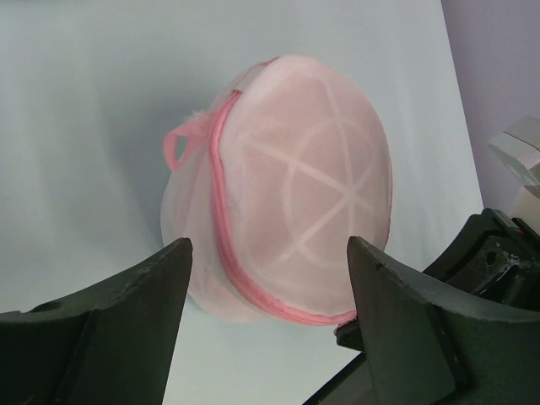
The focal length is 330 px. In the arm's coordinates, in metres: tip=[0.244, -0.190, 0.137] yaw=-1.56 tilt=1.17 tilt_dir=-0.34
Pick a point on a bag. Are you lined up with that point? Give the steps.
Bag: pixel (282, 175)
Spot straight below the gripper: (252, 245)
Offset right in the image ≈ 0.013 m
Offset up in the image ≈ 0.036 m
Image right, in the arm's axes = (cos(yaw), sin(yaw)) = (cos(-1.56), sin(-1.56)) = (0.011, -1.000)
Image up, in the arm's axes = (-sin(yaw), cos(yaw)) = (1.000, 0.011)
Move = offset right × image right + offset up × image up = 0.013 × (0.011, -1.000) + 0.036 × (1.000, 0.011) = (0.036, -0.013) m
Goal = tip + move = (0.244, -0.190) + (0.036, -0.013) = (0.280, -0.203) m
Length of the move = √(0.036² + (-0.013)²) = 0.038 m
Lined up (within 0.02 m)? 0.038 ≥ 0.02, so no
